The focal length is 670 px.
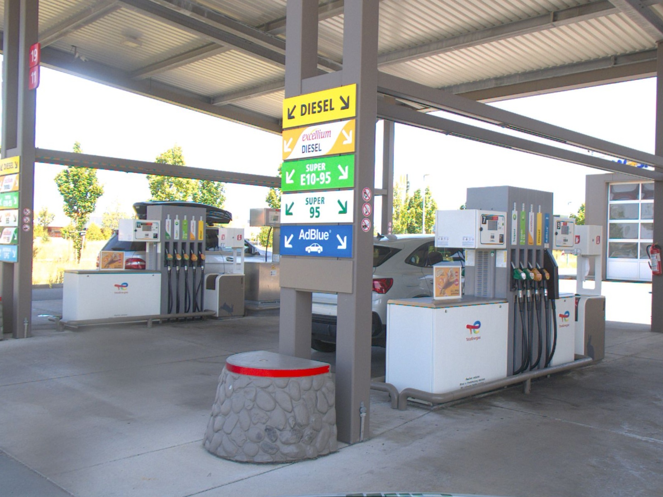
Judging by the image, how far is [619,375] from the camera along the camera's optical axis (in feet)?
24.3

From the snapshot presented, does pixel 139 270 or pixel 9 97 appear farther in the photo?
pixel 139 270

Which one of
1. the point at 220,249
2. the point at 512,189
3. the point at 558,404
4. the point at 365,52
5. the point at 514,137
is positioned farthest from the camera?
the point at 220,249

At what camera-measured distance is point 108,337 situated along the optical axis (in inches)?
405

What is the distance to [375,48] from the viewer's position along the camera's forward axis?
499 centimetres

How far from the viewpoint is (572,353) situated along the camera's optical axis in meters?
7.57

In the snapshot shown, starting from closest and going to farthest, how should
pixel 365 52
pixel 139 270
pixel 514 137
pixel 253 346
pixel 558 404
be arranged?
pixel 365 52 < pixel 558 404 < pixel 514 137 < pixel 253 346 < pixel 139 270

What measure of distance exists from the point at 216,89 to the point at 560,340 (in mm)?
13348

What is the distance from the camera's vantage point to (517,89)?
574 inches

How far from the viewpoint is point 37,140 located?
1020 cm

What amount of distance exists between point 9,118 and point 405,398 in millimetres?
7930

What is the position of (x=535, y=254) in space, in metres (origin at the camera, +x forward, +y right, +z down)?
(6.98, 2.16, 0.05)

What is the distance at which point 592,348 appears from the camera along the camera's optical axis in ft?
29.5

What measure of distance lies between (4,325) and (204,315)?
3479mm

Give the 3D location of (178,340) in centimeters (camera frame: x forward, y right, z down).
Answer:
(1002, -226, 130)

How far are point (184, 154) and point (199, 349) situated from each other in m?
20.6

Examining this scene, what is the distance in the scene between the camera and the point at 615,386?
6.92 metres

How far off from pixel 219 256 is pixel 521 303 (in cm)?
882

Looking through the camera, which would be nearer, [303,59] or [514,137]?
[303,59]

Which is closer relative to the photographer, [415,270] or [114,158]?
[415,270]

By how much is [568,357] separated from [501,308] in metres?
1.54

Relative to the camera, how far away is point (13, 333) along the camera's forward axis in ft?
34.8

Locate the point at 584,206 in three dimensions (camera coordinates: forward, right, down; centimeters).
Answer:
(2493, 958, -150)
